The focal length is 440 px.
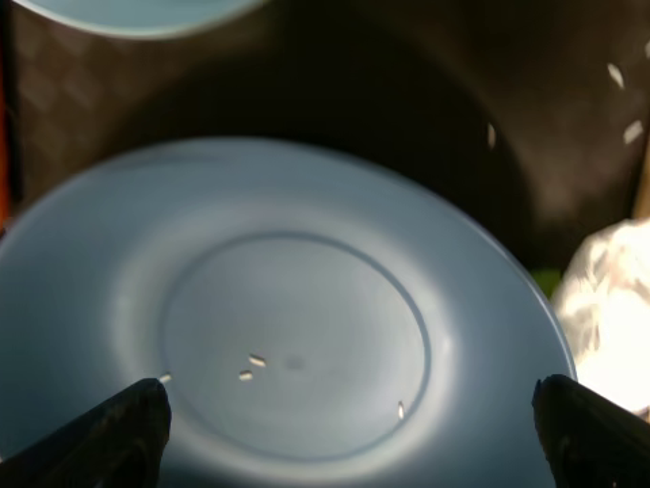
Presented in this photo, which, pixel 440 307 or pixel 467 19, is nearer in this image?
pixel 467 19

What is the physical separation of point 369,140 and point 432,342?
85 mm

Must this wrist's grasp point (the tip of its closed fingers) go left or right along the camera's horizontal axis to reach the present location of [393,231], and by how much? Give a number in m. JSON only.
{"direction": "right", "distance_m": 0.019}

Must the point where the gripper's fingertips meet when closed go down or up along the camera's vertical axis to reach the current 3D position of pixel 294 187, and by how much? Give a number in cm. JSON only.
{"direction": "up", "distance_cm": 5.3}

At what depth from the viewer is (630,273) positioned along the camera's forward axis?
13.8cm

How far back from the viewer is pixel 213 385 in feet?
0.661

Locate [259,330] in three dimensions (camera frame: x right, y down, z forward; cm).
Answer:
(-2.8, 3.6, 18.8)

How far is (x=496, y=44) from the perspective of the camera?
13.9 cm

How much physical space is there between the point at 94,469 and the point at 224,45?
0.130 metres

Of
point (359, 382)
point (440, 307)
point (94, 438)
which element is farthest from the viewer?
point (359, 382)

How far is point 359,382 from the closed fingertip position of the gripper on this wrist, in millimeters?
101

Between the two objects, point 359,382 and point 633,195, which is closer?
point 633,195

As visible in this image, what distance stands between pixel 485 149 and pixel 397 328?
0.078 metres

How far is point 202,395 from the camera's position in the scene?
204mm

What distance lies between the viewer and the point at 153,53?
0.154 m

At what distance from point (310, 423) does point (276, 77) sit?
0.149 m

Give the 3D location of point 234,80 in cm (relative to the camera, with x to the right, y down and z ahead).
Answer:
(-3.1, -5.7, 15.4)

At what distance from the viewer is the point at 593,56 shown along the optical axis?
13.6cm

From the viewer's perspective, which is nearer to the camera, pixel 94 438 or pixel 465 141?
pixel 94 438

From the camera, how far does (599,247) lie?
0.455ft

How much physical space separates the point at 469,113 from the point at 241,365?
139mm

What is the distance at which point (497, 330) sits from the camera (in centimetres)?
14.8

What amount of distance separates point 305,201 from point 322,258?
2.6cm

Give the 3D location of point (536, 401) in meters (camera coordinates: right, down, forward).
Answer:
(0.046, 0.034, 0.092)

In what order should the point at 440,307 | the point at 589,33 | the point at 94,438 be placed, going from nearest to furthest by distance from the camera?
the point at 94,438 → the point at 589,33 → the point at 440,307

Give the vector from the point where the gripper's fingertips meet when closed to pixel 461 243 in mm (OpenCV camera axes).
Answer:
(34, -34, 29)

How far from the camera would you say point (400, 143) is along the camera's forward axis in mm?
154
